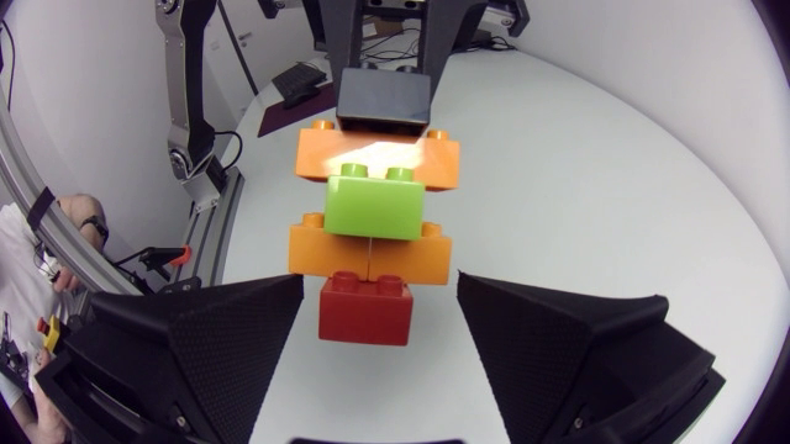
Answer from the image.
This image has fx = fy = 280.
Please work out how wide the green brick near 374,205 is. Measure in centimetres.
=> 1.8 cm
What's your best estimate of how long the green brick near 374,205 is in centimetres?
=> I'd say 3.1 cm.
camera to the green brick near 374,205 distance pls
Measure in centimetres.
=> Somewhere near 8.9 cm.
